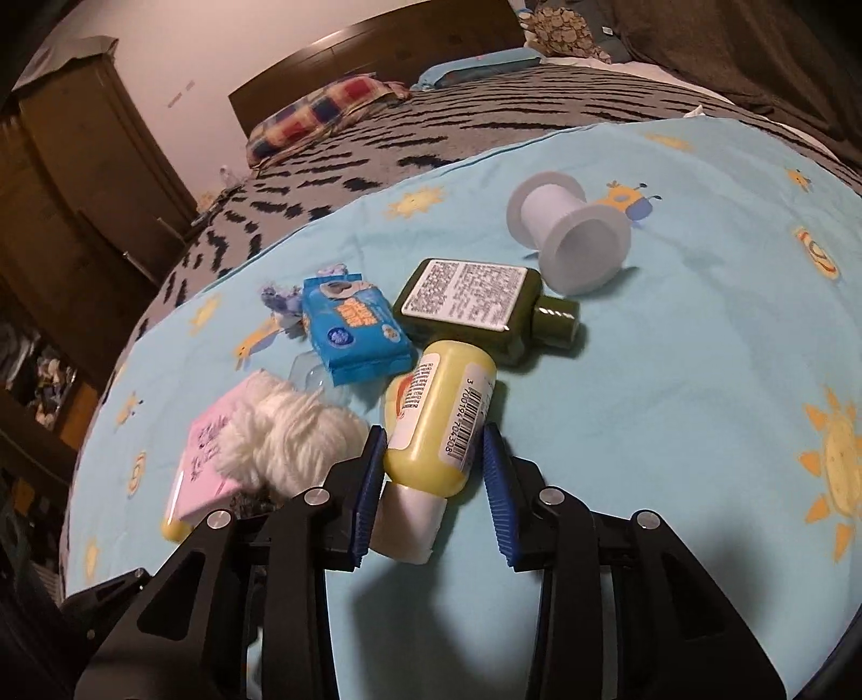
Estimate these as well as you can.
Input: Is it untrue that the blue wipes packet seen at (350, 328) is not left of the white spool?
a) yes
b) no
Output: a
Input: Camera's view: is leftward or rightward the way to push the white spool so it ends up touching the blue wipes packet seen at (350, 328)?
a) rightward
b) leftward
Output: b
